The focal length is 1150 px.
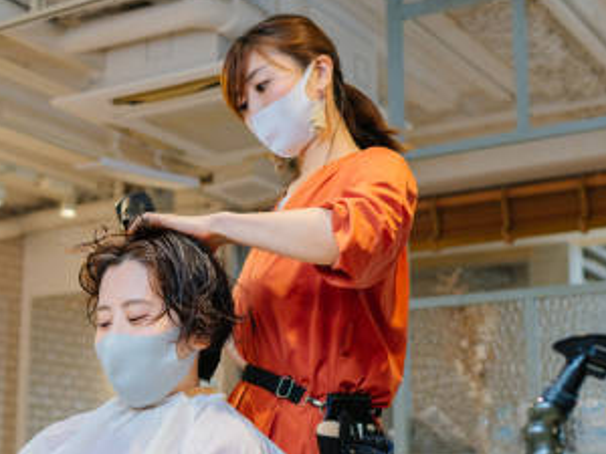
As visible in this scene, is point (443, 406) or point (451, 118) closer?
point (443, 406)

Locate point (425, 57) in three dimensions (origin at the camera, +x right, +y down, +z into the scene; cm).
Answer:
(64, -89, 611)

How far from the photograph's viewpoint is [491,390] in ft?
15.7

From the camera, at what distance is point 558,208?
7118 millimetres

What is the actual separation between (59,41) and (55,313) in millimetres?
3834

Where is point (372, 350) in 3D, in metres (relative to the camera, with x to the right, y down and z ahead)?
(0.11, 0.19, 1.77)

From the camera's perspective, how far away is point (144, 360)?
5.59 ft

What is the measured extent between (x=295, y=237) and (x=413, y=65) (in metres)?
4.78

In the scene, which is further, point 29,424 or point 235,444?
point 29,424

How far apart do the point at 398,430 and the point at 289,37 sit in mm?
3116

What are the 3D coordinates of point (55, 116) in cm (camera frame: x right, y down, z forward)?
(-148, -66, 680)

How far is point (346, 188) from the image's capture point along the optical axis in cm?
171

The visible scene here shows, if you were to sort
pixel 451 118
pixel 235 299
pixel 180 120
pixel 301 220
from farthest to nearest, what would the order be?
1. pixel 451 118
2. pixel 180 120
3. pixel 235 299
4. pixel 301 220

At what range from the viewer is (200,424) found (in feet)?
5.36

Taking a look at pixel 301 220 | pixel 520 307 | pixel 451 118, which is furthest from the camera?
pixel 451 118

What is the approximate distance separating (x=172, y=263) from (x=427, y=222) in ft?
19.2

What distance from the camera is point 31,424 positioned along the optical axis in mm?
8317

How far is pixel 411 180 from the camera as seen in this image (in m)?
1.77

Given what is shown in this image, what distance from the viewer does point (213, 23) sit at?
4944 millimetres

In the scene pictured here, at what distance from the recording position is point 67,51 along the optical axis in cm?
540

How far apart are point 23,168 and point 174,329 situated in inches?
229

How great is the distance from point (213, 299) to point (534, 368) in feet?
9.80

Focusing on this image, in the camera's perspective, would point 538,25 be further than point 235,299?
Yes
